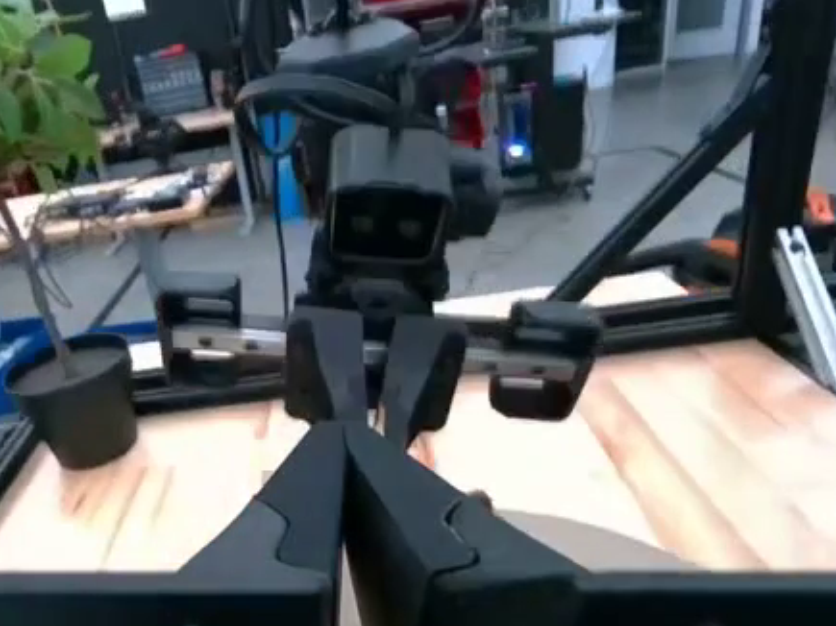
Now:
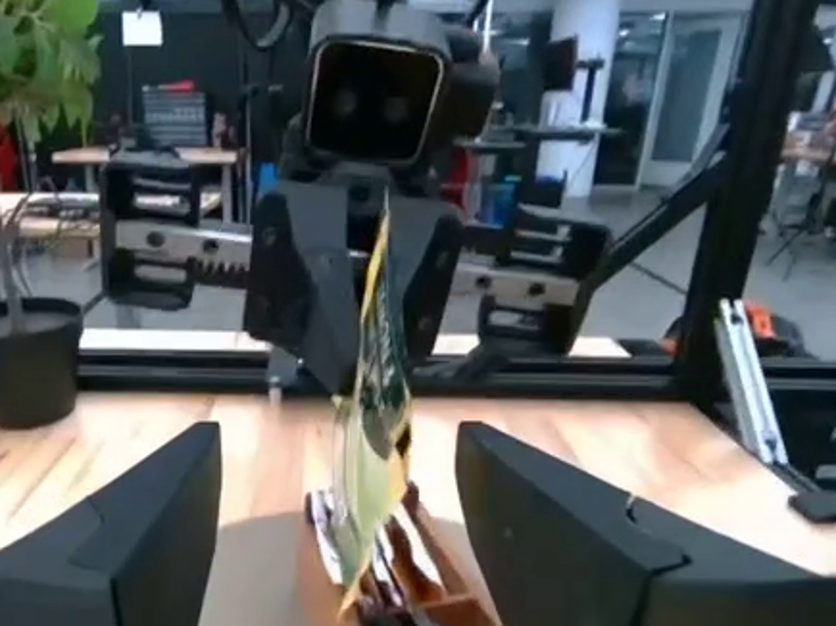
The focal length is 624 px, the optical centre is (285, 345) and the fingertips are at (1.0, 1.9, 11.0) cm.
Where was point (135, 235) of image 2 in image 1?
[188, 338]
